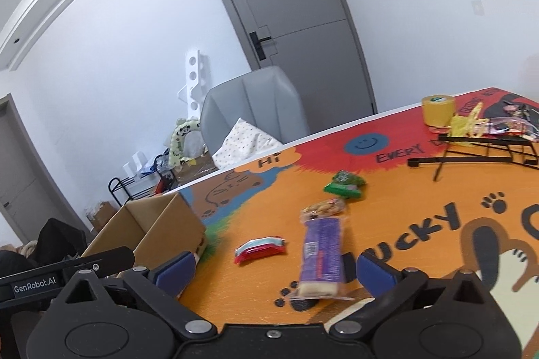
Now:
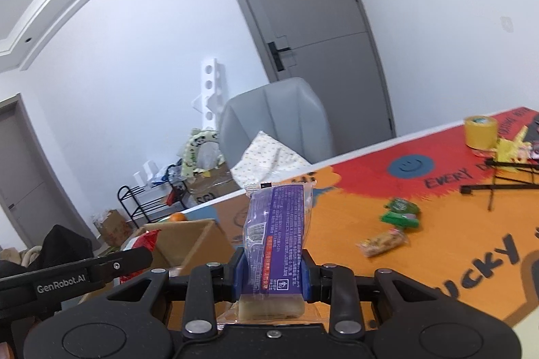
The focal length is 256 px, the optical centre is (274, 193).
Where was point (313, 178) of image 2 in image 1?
[277, 158]
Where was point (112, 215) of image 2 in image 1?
[104, 207]
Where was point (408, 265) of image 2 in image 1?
[347, 229]
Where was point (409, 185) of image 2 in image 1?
[361, 161]
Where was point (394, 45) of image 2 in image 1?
[374, 31]
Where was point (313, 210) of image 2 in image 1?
[273, 185]
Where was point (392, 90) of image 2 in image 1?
[373, 75]
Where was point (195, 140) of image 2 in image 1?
[180, 130]
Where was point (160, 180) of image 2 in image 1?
[149, 170]
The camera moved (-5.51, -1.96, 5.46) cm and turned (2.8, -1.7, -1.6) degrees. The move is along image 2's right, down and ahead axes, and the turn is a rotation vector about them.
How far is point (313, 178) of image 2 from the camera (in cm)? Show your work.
Same point in image 1: (277, 158)
Lens distortion: small
Without the rotation = (277, 158) rotated by (-2.8, 1.7, 1.6) degrees = (285, 171)
Shift in x = 285 - 313 = -28 px
Pixels from centre = 285 - 274 = 11 px
Depth = (focal length * move right - pixels from centre * move ahead) / shift = (256 * (-5.51) - 11 * 5.46) / (-28) = (-1410.56 - 60.06) / (-28) = -1470.62 / (-28) = 52.5 cm
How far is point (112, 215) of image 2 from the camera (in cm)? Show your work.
Same point in image 1: (104, 207)
Lens distortion: too large to triangulate
Depth by eye ≈ 222.4 cm
